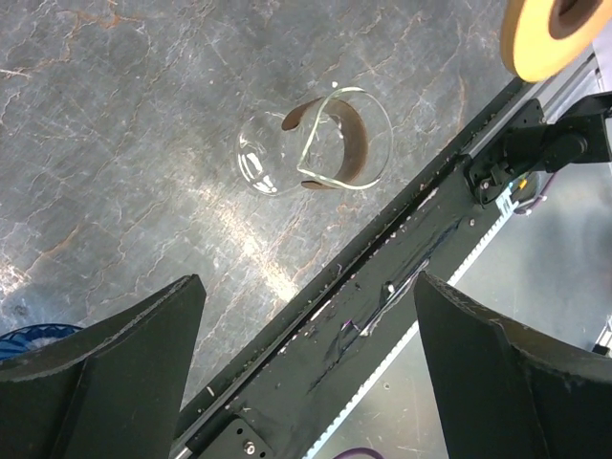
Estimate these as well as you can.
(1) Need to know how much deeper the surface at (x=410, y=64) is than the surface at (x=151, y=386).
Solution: 398 millimetres
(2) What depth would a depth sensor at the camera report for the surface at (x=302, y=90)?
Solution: 424 millimetres
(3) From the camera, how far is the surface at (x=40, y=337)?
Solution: 256 millimetres
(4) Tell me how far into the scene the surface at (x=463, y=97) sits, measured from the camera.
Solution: 551 millimetres
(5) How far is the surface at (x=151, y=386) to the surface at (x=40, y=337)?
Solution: 202 millimetres
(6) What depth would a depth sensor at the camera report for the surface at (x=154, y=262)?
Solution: 360 millimetres
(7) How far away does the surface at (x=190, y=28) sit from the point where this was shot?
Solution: 363 millimetres
